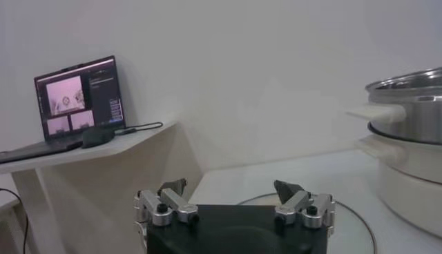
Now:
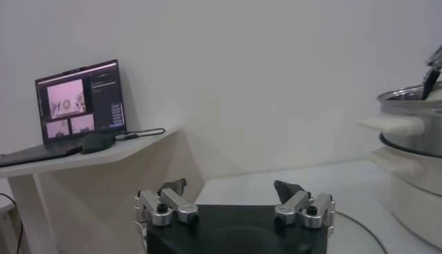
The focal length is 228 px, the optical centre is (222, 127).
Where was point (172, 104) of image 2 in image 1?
[169, 99]
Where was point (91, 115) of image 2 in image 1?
[90, 111]
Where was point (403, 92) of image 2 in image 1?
[391, 82]
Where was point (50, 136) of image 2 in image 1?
[50, 132]
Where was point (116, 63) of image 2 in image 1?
[113, 59]
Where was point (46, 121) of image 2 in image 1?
[46, 118]
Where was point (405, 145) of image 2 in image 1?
[389, 132]
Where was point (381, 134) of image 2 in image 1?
[369, 122]
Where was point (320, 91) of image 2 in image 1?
[314, 82]
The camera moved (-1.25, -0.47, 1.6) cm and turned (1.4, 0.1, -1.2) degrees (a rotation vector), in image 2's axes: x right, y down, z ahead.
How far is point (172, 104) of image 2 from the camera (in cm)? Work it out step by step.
In image 1: (169, 99)
Lens distortion: small
Corrected for the turn = (169, 99) rotated by (-1.4, -0.1, 1.2) degrees = (169, 104)
Disparity in x = 169 - 172 = -3 px, too small to triangulate
Depth by eye ~ 77.5 cm
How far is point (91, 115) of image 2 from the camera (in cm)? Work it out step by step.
In image 1: (90, 111)
Lens distortion: small
Corrected for the turn = (90, 111) rotated by (-1.4, -0.1, 1.2) degrees = (90, 114)
Disparity in x = 90 - 91 = -1 px, too small to triangulate
Depth by eye ~ 78.6 cm
